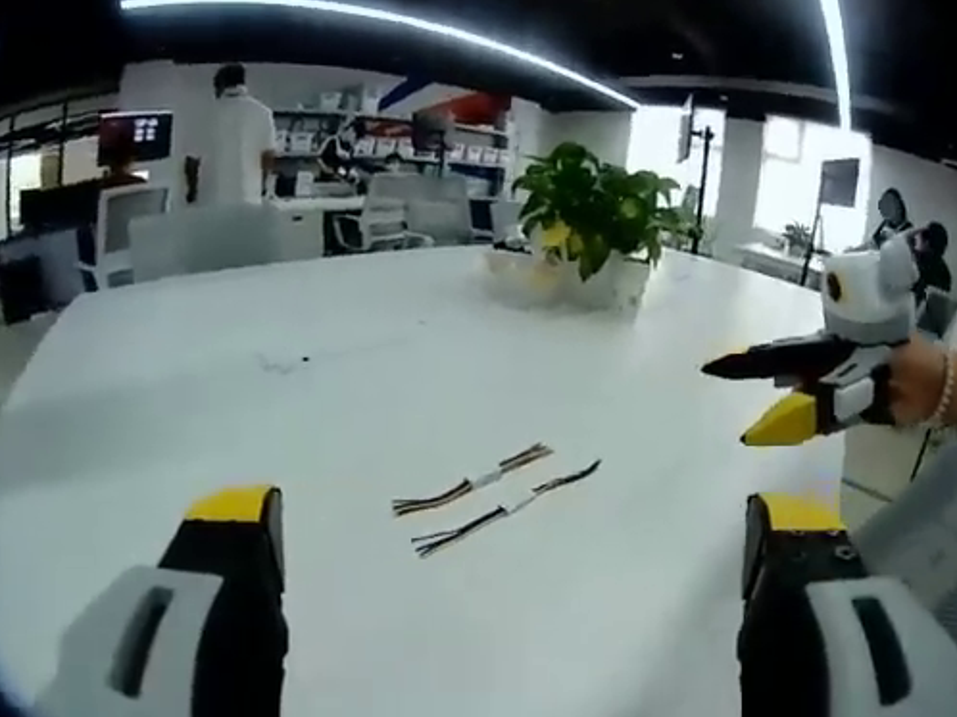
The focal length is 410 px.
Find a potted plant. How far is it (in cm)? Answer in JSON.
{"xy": [596, 216], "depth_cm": 73.7}
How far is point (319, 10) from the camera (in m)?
3.138
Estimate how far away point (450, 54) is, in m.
4.688
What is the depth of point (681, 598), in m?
0.207
